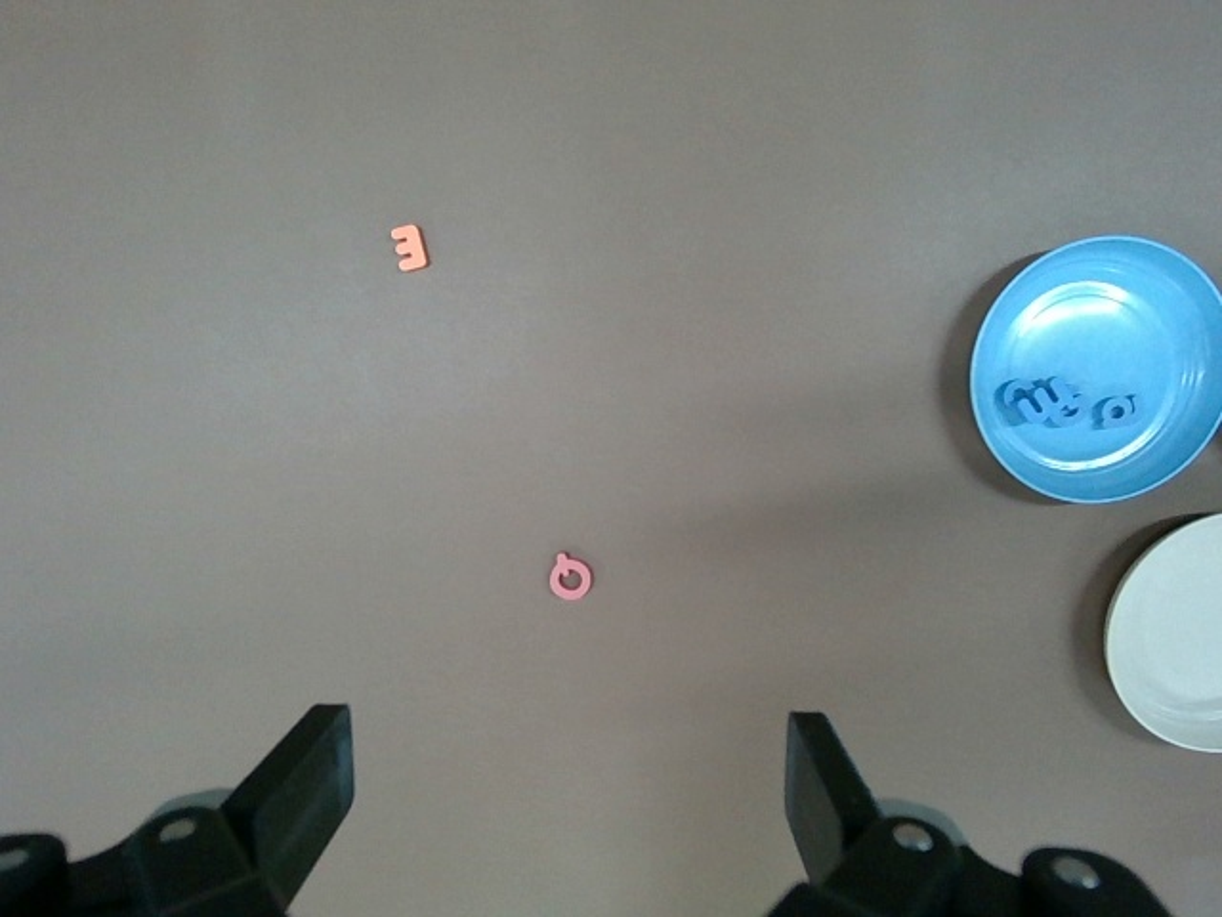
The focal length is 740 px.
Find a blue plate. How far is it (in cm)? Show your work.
Position in the image: (1096, 362)
Endpoints: (1095, 239), (1095, 501)
Span in the image = 501 - 239 = 262 px
Physical span ≈ 19.6 cm
Depth = focal length · physical span / span in the image = 740 · 19.6 / 262 = 55.4 cm
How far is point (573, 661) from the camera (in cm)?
60.7
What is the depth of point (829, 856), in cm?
11.9
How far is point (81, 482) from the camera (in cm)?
58.5
